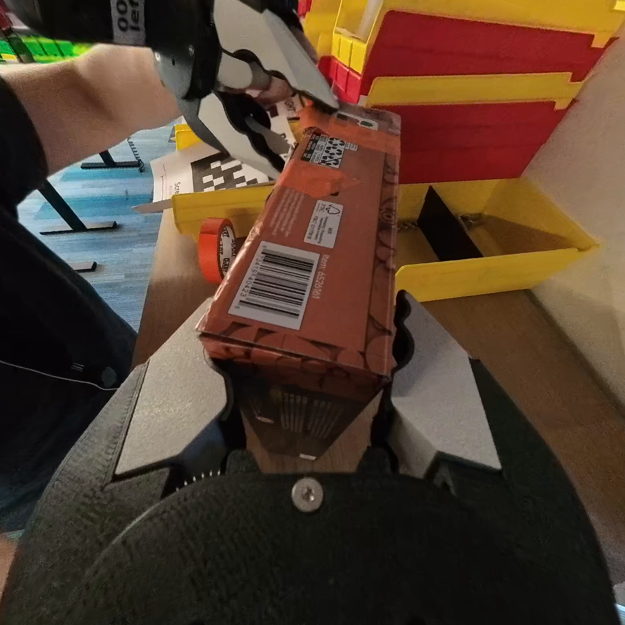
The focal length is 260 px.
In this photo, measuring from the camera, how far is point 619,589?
0.805ft

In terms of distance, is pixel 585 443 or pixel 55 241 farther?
pixel 55 241

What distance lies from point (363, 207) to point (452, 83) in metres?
0.33

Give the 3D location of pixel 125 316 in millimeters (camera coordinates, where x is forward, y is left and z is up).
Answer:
(1745, 1247, -27)

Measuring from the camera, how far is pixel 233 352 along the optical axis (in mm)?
80

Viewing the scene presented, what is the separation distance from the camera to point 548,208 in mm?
403

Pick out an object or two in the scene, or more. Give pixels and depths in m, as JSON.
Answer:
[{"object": "wooden table", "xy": [541, 372], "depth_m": 0.359}, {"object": "orange tape roll", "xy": [216, 250], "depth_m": 0.352}, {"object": "flat toy-set box", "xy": [304, 243], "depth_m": 0.098}, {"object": "open yellow bin", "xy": [490, 270], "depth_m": 0.361}]

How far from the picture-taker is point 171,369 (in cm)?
8.3

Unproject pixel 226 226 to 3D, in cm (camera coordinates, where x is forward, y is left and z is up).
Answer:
(38.8, 12.7, 12.7)

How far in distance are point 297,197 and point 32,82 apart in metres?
0.42

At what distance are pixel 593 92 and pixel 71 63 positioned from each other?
647 mm

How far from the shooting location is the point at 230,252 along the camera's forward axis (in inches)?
16.83

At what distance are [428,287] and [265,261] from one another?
337 mm

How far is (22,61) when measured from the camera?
3.37 m

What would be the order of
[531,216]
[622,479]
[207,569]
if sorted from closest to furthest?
[207,569], [622,479], [531,216]

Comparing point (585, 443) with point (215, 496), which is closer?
point (215, 496)

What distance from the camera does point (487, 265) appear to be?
34.9cm

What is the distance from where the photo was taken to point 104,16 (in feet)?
0.55
